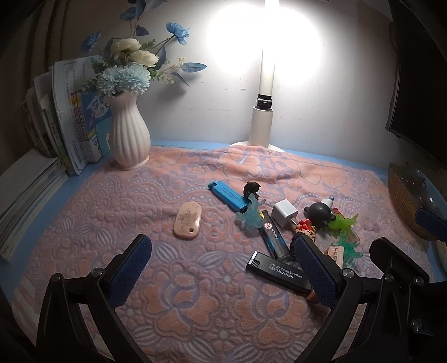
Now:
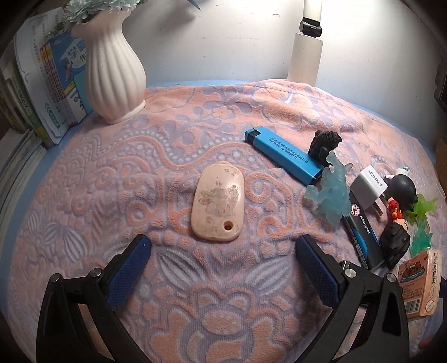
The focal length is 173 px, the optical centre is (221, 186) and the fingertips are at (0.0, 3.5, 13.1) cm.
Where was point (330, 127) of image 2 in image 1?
[268, 177]
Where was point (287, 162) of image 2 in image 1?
[228, 201]
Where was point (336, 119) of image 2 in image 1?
[275, 171]
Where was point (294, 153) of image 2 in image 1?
[233, 195]
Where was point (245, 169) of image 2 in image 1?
[205, 205]
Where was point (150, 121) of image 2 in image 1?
[153, 173]
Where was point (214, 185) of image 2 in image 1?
[186, 211]
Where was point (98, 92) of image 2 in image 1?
[120, 148]
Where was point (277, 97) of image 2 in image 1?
[234, 158]
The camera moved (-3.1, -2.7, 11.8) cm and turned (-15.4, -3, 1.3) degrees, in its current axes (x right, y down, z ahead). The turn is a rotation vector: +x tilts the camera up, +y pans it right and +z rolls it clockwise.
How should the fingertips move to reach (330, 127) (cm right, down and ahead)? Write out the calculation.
In image 1: (268, 177)
Lens distortion: too large to triangulate
Depth by eye ≈ 16.9 cm
Right of the camera ≈ 13.2 cm
Down from the camera ≈ -7.1 cm
From the fingertips = (right, down, depth) - fingertips = (13.2, -7.1, 16.9) - (0.0, 3.5, 13.1) = (13.2, -10.6, 3.8) cm
Between the fingers? no
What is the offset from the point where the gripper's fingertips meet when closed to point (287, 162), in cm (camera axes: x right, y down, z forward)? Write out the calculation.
In image 1: (228, 201)
Lens distortion: small
Without the rotation = (228, 201) rotated by (15.4, 3, -1.3) degrees = (237, 154)
Disparity in x = 237 - 287 = -50 px
Pixels from centre = 237 - 221 = 16 px
Depth = (focal length × move right - pixels from centre × move ahead) / disparity = (173 × (-3.1) - 16 × 11.8) / (-50) = (-536.3 - 188.8) / (-50) = -725.1 / (-50) = 14.5 cm
Right of the camera ≈ 5.9 cm
Down from the camera ≈ -2.2 cm
From the fingertips = (right, down, depth) - fingertips = (5.9, -2.2, 14.5) - (0.0, 3.5, 13.1) = (5.9, -5.7, 1.4) cm
Between the fingers? no
